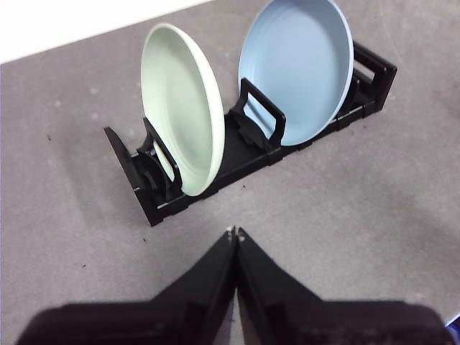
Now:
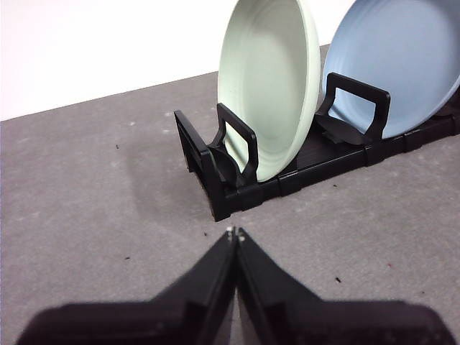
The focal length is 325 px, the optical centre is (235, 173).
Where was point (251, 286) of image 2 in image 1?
on the gripper
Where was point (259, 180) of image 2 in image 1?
[185, 192]
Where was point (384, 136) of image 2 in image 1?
[282, 144]
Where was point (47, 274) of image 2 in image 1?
[20, 285]
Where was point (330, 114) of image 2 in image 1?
[244, 110]
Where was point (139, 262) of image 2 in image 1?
[94, 269]
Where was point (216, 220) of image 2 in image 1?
[152, 225]
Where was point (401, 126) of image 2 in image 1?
[296, 135]
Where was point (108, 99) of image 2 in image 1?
[24, 63]
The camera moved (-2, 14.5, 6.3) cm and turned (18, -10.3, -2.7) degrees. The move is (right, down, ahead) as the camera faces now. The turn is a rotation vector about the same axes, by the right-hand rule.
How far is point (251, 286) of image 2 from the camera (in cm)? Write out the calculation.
In image 1: it moves with the camera, so can't triangulate
Depth by eye ≈ 8.7 cm
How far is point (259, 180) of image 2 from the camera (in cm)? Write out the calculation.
In image 1: (185, 192)
Lens distortion: small
With the camera's turn undone = (185, 192) rotated by (-18, 10.3, 2.7) degrees = (239, 298)
Disparity in y = 298 − 180 = 118 px
Pixels from centre = 298 − 173 = 125 px
Depth = (focal length × move down − pixels from centre × move ahead) / disparity = (325 × 14.5 − 125 × 6.3) / 118 = (4712.5 − 787.5) / 118 = 3925 / 118 = 33.3 cm
